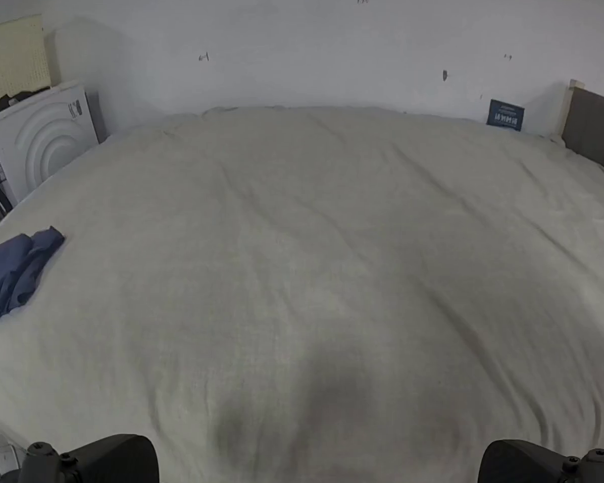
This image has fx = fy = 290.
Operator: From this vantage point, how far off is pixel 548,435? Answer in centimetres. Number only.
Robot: 12.7
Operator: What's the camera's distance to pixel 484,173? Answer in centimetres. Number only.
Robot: 48.0
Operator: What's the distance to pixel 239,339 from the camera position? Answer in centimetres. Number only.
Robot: 21.8
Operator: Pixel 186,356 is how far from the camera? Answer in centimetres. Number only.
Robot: 20.7
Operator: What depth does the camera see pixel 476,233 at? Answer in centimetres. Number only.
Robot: 32.2
